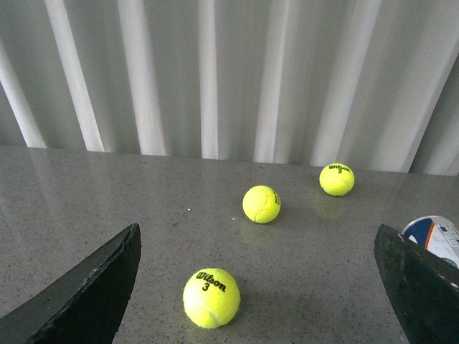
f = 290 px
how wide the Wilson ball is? 3 inches
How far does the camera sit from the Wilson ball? 13 inches
